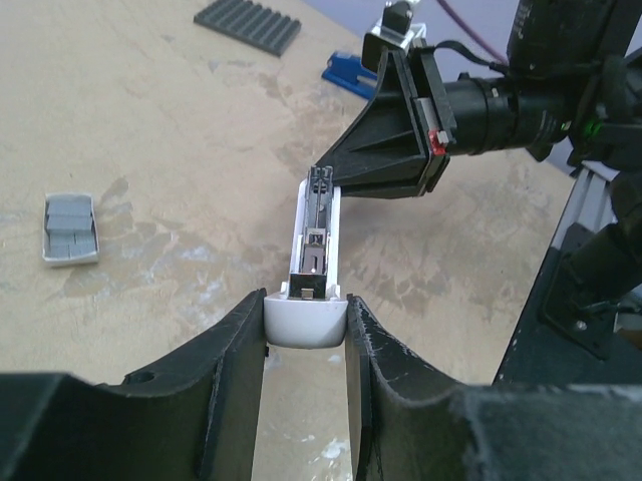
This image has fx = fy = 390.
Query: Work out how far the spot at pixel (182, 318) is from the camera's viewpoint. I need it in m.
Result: about 0.265 m
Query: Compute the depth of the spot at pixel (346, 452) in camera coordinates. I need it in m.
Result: about 0.242 m
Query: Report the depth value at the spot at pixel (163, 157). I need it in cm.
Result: about 35.5 cm
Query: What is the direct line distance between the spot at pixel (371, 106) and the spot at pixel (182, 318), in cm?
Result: about 20.0 cm
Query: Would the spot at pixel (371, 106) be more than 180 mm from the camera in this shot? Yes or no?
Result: yes
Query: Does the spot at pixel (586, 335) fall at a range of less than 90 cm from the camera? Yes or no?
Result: yes
